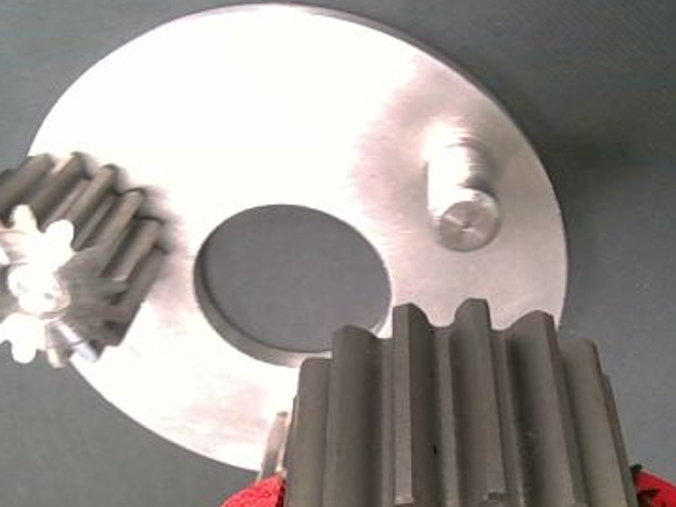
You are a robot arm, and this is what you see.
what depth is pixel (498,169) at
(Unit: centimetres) 16
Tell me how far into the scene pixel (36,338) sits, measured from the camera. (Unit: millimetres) 163
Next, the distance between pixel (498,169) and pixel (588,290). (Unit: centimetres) 4
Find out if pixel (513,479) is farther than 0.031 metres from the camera yep
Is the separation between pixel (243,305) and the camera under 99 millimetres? nope
